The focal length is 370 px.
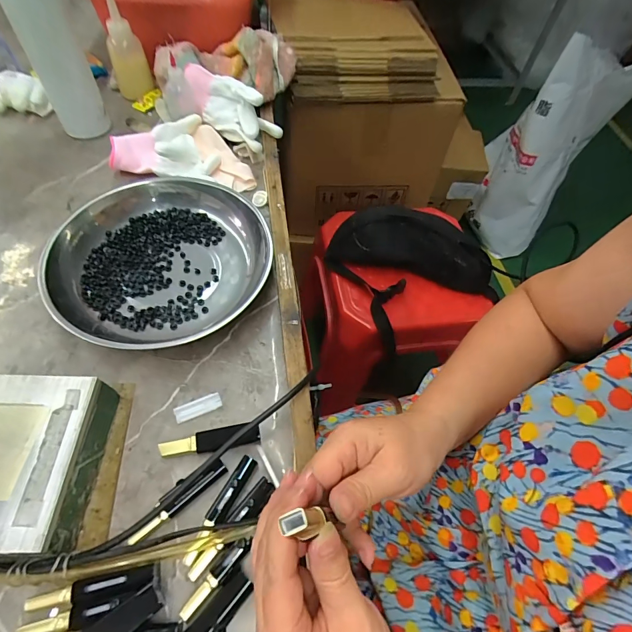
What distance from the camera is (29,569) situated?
0.260m

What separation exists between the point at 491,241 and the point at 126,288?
123.7cm

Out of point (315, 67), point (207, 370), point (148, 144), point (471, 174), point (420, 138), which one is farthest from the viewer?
point (471, 174)

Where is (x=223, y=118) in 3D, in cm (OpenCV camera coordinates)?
(-13.0, -27.7, 52.3)

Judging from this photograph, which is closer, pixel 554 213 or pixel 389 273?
pixel 389 273

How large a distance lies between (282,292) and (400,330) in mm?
292

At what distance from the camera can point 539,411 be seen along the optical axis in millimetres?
228

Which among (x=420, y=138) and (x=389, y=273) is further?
(x=420, y=138)

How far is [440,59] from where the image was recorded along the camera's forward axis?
607 millimetres

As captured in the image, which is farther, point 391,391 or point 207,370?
point 391,391

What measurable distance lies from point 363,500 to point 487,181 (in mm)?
1276

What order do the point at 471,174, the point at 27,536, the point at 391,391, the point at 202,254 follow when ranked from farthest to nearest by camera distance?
the point at 471,174 > the point at 391,391 > the point at 202,254 > the point at 27,536

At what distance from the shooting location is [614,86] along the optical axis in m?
1.077

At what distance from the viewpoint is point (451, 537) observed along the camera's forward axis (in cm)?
29.2

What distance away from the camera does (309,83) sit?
1.919 feet

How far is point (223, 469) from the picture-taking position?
0.308 m

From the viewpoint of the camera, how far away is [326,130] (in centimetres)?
67.0

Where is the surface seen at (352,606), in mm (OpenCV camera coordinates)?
(18, 147, 189)

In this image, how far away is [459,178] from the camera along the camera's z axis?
1.110 meters

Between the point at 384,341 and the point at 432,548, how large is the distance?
0.364 metres

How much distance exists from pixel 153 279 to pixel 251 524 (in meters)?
0.275

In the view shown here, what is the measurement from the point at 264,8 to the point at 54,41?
37.6 cm

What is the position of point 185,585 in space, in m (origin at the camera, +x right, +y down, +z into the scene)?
(-0.094, 0.194, 0.269)
